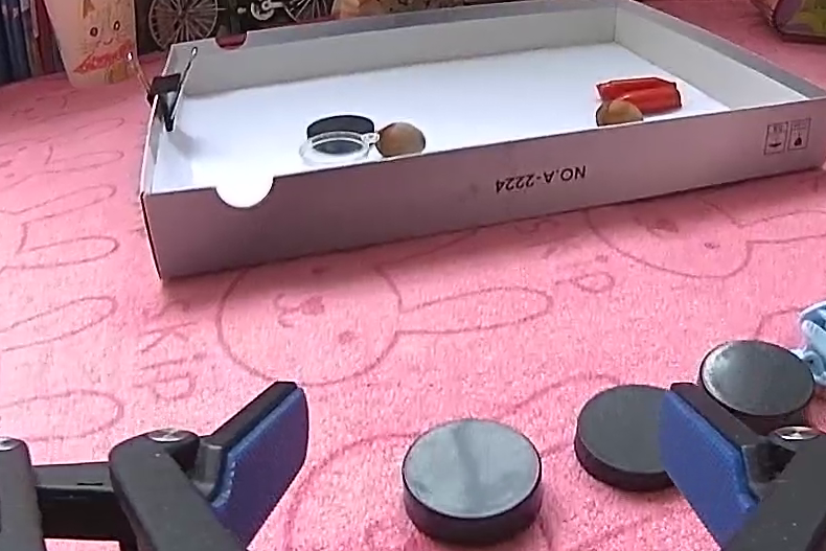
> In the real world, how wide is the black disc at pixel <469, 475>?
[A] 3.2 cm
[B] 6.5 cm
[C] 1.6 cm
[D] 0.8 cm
A
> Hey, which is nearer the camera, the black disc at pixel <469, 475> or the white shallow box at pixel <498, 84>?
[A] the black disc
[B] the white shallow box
A
